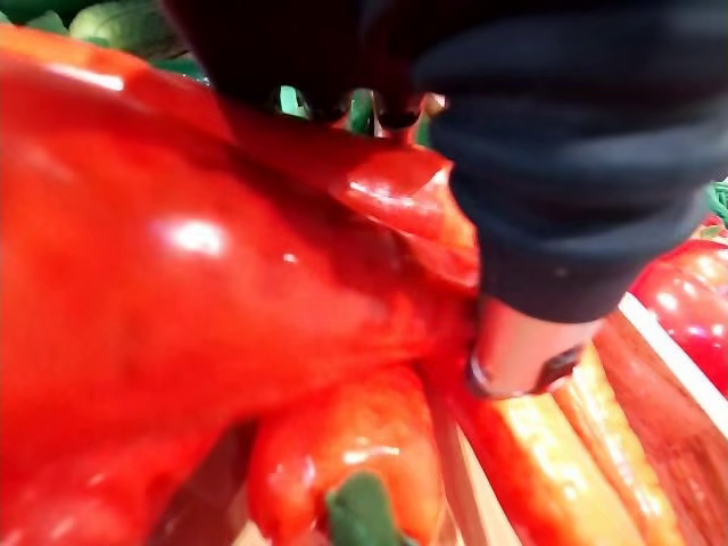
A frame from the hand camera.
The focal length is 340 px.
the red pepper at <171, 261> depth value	6.0 centimeters
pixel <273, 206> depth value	7.0 centimeters
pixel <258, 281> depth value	6.5 centimeters
